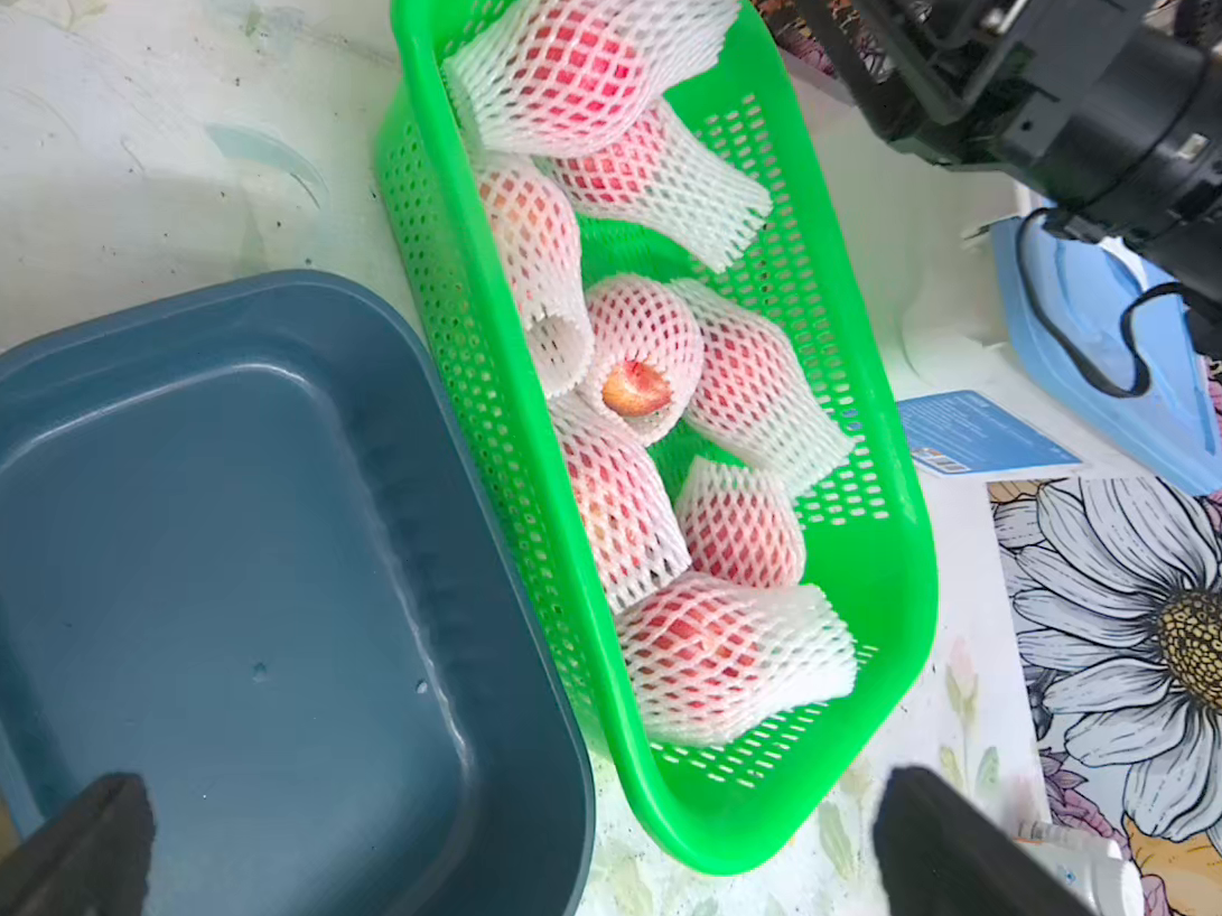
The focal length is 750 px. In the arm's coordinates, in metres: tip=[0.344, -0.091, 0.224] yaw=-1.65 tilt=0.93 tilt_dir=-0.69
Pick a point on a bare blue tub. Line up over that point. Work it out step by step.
Bare blue tub: pixel (227, 554)
Going straight down, the gripper lands at: (148, 676)
Gap right in the picture ≈ 0.023 m
Gap up in the picture ≈ 0.039 m
Picture right, in the arm's axes = (cos(yaw), sin(yaw)) = (cos(-1.65), sin(-1.65)) = (-0.079, -0.997)
Picture up, in the arm's axes = (-sin(yaw), cos(yaw)) = (0.997, -0.079)
Move = gap right × picture right + gap up × picture up = 0.023 × (-0.079, -0.997) + 0.039 × (0.997, -0.079) = (0.037, -0.026) m
Goal = tip + move = (0.344, -0.091) + (0.037, -0.026) = (0.381, -0.117) m
Length of the move = √(0.037² + (-0.026)²) = 0.045 m
Lined up already (within 0.02 m)? 0.045 ≥ 0.02, so no
